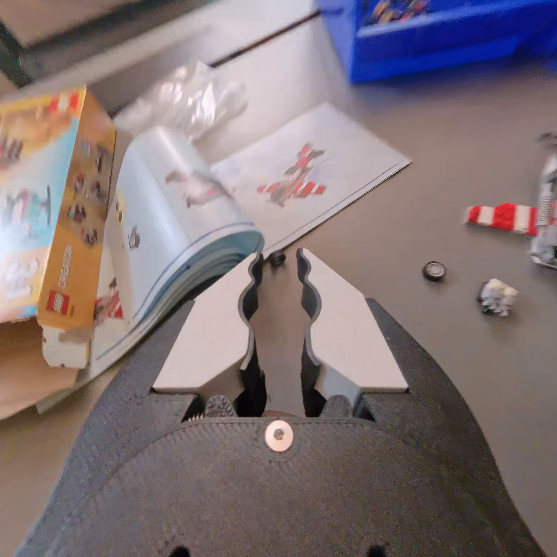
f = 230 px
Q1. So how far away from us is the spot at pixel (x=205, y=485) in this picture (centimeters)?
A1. 4.3 centimeters

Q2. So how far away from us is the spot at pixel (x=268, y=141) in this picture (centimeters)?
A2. 25.7 centimeters

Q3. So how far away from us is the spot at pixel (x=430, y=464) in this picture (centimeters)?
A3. 4.6 centimeters

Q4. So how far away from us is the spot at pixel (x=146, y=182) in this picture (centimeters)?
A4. 17.4 centimeters

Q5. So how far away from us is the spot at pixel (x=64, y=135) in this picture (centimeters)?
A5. 22.1 centimeters

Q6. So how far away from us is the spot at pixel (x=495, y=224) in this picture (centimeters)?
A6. 18.5 centimeters

